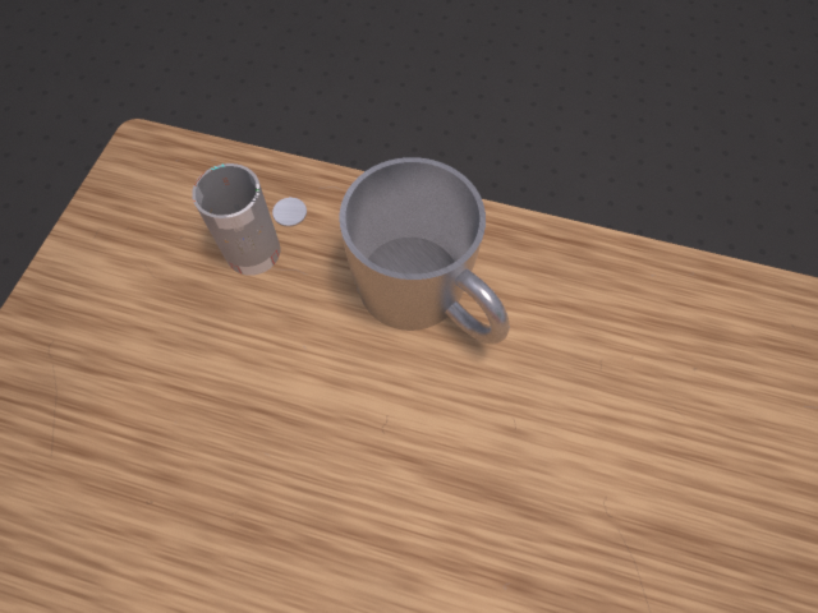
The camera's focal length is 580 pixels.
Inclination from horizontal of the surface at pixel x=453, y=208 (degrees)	87°
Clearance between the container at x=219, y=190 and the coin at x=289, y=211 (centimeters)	0.8 cm
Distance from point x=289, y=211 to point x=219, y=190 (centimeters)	5.6 cm
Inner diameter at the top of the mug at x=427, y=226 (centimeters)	6.8 cm
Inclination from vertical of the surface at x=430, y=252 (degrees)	90°
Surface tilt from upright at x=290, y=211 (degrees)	90°
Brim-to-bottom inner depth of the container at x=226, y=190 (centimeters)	6.1 cm
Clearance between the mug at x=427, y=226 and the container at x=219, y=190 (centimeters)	4.7 cm
